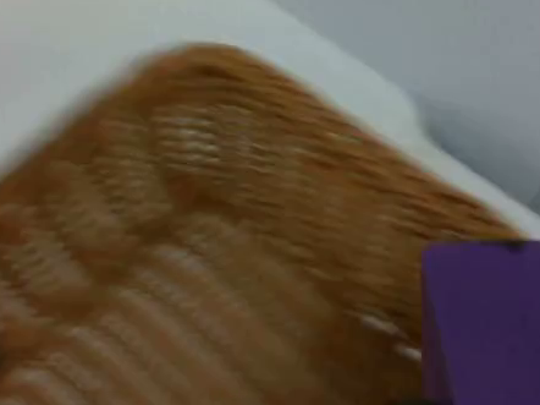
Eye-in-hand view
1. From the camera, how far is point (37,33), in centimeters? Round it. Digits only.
65
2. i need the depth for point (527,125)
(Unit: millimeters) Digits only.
585
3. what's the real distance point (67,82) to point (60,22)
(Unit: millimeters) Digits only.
69
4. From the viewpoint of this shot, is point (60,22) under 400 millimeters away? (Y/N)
N
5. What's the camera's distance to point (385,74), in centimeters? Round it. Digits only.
66
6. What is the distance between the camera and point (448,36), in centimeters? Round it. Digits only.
58
